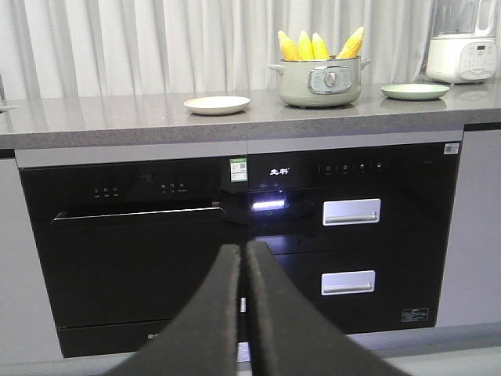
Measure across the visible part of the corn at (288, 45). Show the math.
Actual size ~ 8.8 cm
Opposite edges: (284, 32), (293, 61)
Size in pixels = sqrt((293 - 284)**2 + (61 - 32)**2) = 30 px
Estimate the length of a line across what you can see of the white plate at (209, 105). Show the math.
Actual size ~ 17.4 cm
Opposite edges: (186, 106), (248, 104)
Size in pixels = sqrt((248 - 186)**2 + (106 - 104)**2) = 62 px
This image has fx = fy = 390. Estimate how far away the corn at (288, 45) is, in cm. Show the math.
Distance = focal length * actual size / size in pixels = 390 * 8.8 / 30 = 114.4 cm
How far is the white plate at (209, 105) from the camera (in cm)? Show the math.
Distance = focal length * actual size / size in pixels = 390 * 17.4 / 62 = 109.5 cm
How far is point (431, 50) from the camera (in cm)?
151.3
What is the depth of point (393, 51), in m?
1.578
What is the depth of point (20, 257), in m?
1.061
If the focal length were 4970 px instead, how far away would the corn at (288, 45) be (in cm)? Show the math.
Distance = focal length * actual size / size in pixels = 4970 * 8.8 / 30 = 1457.9 cm
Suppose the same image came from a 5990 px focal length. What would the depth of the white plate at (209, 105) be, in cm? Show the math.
Distance = focal length * actual size / size in pixels = 5990 * 17.4 / 62 = 1681.1 cm
